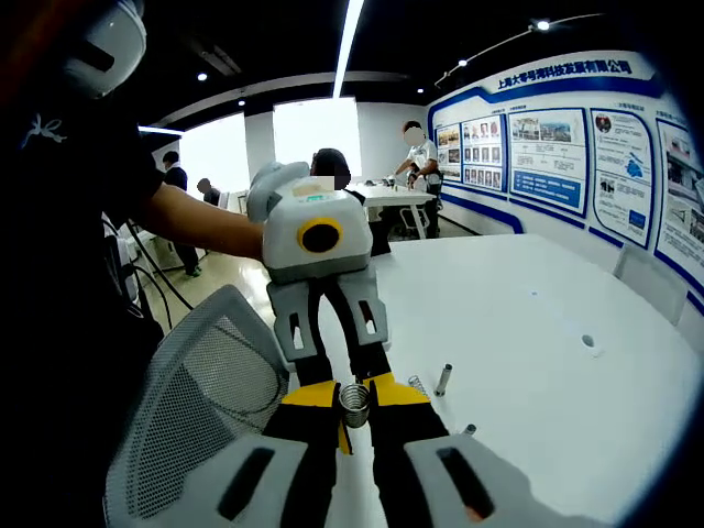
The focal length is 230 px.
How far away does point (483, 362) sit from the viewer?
0.326 metres

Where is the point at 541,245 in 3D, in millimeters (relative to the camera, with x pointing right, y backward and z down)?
(851, -811, -121)

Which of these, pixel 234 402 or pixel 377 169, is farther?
pixel 377 169

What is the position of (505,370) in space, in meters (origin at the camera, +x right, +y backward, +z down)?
(0.245, -0.299, 0.161)

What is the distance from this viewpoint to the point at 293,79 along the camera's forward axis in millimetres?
2882

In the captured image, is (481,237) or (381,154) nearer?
(481,237)

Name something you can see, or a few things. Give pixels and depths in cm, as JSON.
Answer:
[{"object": "spring", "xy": [352, 404], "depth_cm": 10.7}]

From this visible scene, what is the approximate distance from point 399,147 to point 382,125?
60.0 centimetres

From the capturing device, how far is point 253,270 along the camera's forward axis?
8.831 ft

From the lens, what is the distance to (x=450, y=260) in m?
0.705

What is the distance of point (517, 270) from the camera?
0.613 metres

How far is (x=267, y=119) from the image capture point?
12.405ft

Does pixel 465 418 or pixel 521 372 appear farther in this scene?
pixel 521 372

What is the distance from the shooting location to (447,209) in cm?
419.4

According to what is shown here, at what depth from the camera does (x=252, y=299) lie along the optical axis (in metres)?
2.050

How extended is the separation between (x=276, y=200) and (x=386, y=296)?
43.1cm

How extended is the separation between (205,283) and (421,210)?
2739 mm

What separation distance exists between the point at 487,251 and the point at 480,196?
9.545 ft
